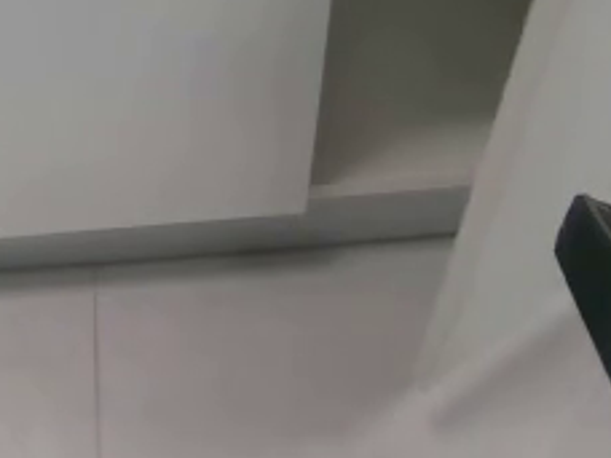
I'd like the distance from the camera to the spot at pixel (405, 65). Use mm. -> 993
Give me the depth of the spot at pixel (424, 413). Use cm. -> 86.2
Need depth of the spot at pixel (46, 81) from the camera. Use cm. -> 68.9
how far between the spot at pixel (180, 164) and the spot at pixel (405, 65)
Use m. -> 0.324
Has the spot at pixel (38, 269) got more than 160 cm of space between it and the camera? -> No
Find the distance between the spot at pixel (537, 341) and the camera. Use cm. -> 93.7
